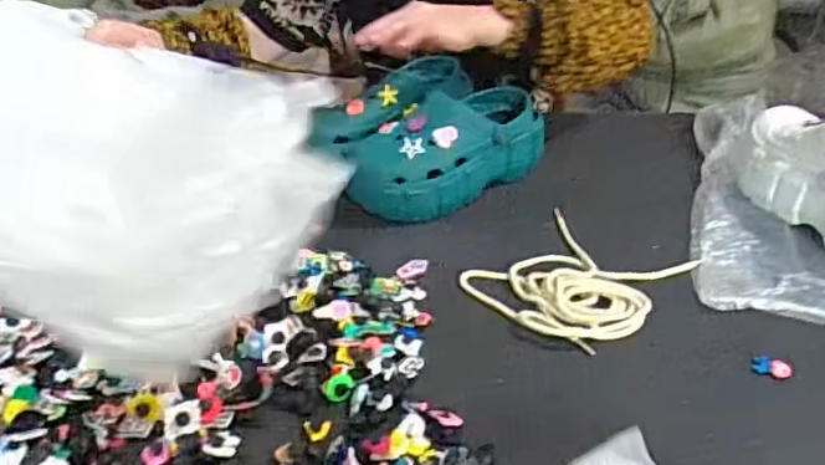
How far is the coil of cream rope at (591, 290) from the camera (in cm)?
69.6
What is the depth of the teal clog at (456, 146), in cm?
83.1
